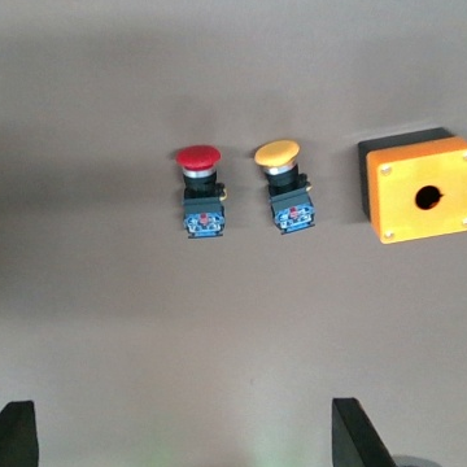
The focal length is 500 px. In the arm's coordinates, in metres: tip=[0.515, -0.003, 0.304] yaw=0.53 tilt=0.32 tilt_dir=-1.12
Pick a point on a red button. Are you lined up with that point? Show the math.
Red button: at (197, 157)
Spot straight below the gripper: (209, 150)
Offset right in the picture ≈ -0.009 m
Offset up in the picture ≈ -0.004 m
Picture right, in the arm's axes = (cos(yaw), sin(yaw)) = (cos(0.53), sin(0.53)) = (0.863, 0.506)
Picture up, in the arm's axes = (-sin(yaw), cos(yaw)) = (-0.506, 0.863)
Move = offset right × picture right + offset up × picture up = -0.009 × (0.863, 0.506) + (-0.004) × (-0.506, 0.863) = (-0.006, -0.008) m
New position = tip + move = (0.515, -0.003) + (-0.006, -0.008) = (0.509, -0.011) m
Length of the move = √((-0.006)² + (-0.008)²) = 0.010 m
Lined up (within 0.02 m)? 0.010 < 0.02, so yes
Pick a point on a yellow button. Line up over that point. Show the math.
Yellow button: at (275, 152)
Spot straight below the gripper: (209, 150)
Offset right in the picture ≈ 0.056 m
Offset up in the picture ≈ 0.000 m
Picture right, in the arm's axes = (cos(yaw), sin(yaw)) = (cos(0.53), sin(0.53)) = (0.863, 0.506)
Picture up, in the arm's axes = (-sin(yaw), cos(yaw)) = (-0.506, 0.863)
Move = offset right × picture right + offset up × picture up = 0.056 × (0.863, 0.506) + 0.000 × (-0.506, 0.863) = (0.048, 0.028) m
New position = tip + move = (0.515, -0.003) + (0.048, 0.028) = (0.563, 0.025) m
Length of the move = √(0.048² + 0.028²) = 0.056 m
Lined up to begin with (within 0.02 m)? 0.056 ≥ 0.02, so no
